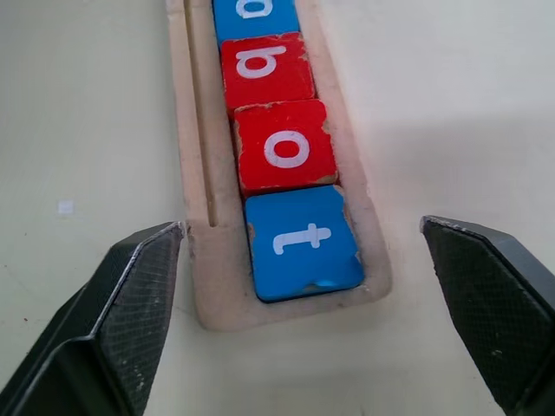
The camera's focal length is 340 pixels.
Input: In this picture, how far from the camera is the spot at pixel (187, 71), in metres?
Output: 0.129 m
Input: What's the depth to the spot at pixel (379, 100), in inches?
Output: 5.1 in
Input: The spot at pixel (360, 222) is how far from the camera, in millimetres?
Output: 106 mm
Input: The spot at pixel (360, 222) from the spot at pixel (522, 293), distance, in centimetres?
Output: 5.0 cm
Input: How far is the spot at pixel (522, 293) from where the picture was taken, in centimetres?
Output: 6.1 cm
